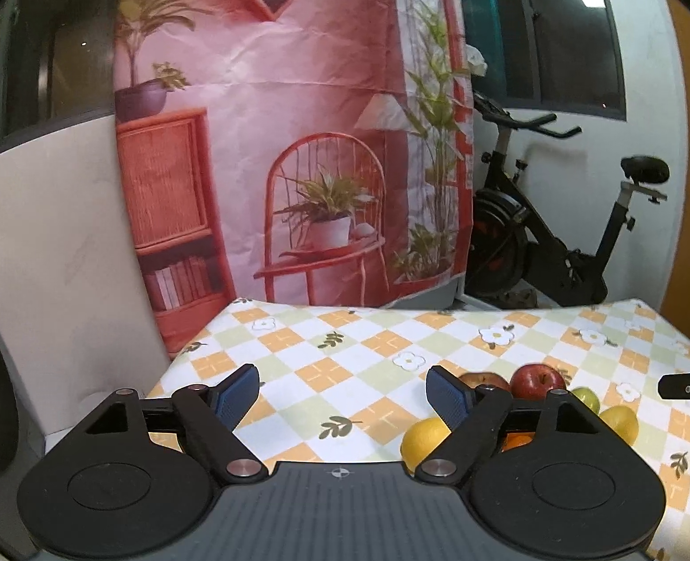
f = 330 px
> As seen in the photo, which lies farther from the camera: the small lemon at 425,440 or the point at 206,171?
the point at 206,171
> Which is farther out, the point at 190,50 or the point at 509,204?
the point at 509,204
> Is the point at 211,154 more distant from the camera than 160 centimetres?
no
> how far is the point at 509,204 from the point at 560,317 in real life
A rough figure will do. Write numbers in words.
ninety-one centimetres
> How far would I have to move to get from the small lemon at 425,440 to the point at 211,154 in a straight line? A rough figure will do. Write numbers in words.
seventy-two centimetres
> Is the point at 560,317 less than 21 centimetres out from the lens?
no
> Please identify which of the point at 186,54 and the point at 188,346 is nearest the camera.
the point at 188,346
